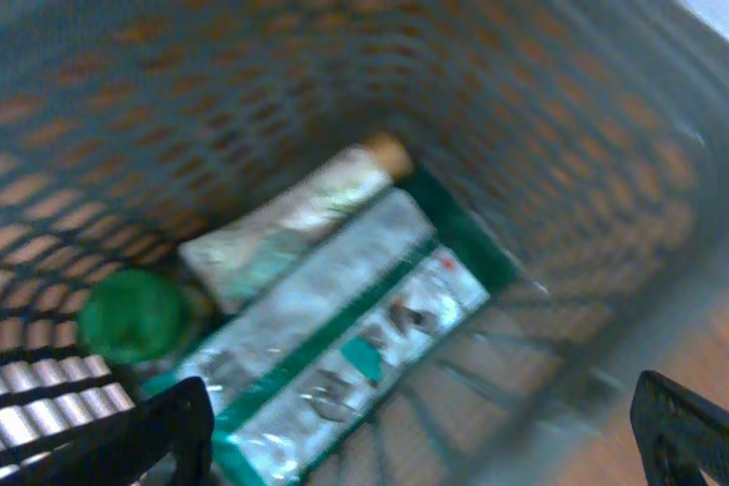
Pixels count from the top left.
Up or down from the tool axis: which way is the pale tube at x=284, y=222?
down
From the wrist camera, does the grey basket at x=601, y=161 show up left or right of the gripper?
right
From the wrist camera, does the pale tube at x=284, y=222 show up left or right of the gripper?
left
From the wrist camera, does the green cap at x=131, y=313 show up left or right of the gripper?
left
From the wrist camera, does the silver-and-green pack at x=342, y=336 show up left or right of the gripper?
left
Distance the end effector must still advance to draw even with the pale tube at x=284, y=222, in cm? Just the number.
28.4
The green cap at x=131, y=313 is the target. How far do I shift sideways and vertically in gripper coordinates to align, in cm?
21.0 to the left, 11.0 down
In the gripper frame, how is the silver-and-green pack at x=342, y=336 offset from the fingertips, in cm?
7.2 to the left, 16.9 down, 23.8 forward
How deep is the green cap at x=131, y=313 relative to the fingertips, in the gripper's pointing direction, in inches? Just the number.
7.3
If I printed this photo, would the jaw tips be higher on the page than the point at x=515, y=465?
yes
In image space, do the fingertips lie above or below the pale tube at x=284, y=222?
below
